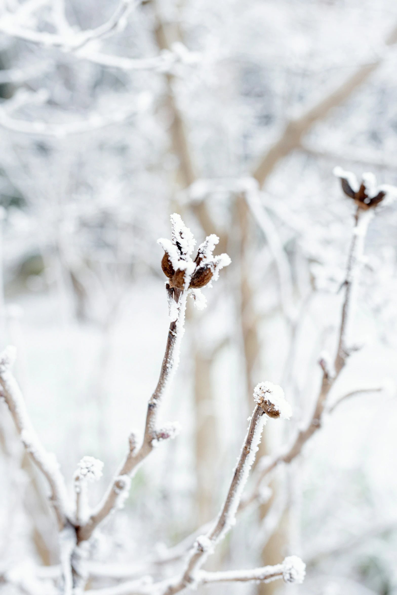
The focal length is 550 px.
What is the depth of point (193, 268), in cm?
17.8
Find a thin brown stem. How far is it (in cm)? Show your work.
Pixel: (149, 428)
Opposite edges: (86, 539), (186, 296)
Span in the image = √((186 - 86)² + (539 - 296)²) = 263 px
True span ≈ 10.9 cm
Distance = focal length · true span / span in the image = 550 · 10.9 / 263 = 22.8 cm
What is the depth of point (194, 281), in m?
0.182
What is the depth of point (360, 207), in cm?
26.2
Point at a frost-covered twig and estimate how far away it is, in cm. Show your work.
Pixel: (177, 303)
Opposite edges: (89, 537), (210, 237)
Span in the image = √((210 - 89)² + (537 - 237)²) = 323 px
True span ≈ 11.0 cm
Distance = focal length · true span / span in the image = 550 · 11.0 / 323 = 18.7 cm
